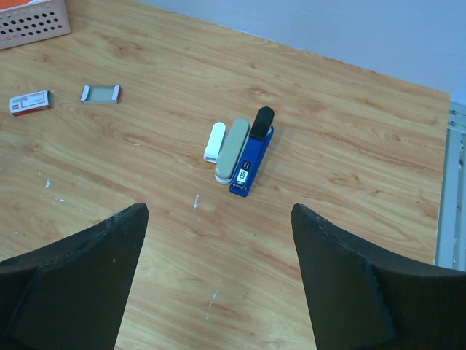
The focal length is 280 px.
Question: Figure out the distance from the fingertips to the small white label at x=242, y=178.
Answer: ~11.6 in

